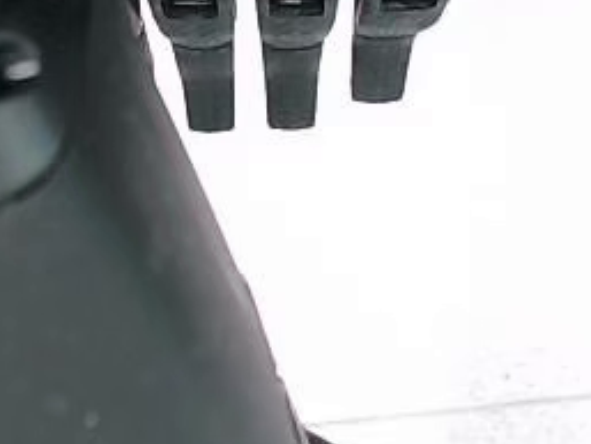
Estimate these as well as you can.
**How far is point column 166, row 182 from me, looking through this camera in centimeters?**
about 7.0 cm

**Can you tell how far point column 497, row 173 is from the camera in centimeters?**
about 56.5 cm

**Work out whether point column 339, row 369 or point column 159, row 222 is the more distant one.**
point column 339, row 369

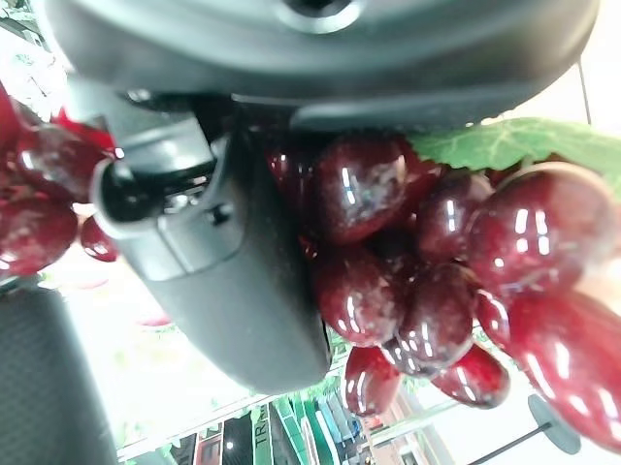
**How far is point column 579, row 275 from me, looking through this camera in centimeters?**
about 6.3 cm

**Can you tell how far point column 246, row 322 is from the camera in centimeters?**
about 7.5 cm

